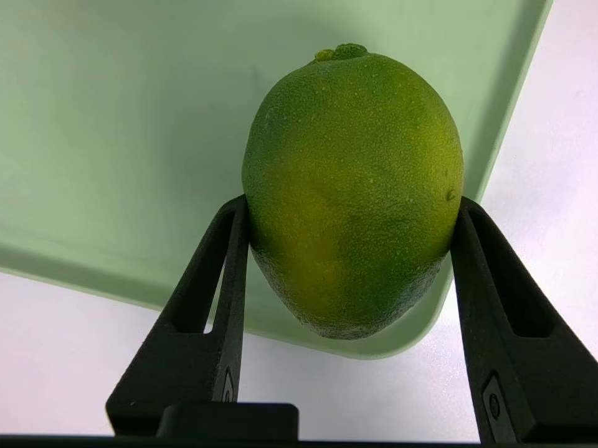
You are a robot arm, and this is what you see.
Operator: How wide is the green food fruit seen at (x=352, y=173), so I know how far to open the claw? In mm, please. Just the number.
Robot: 62
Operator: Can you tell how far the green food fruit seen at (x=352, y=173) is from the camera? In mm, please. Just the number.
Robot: 98
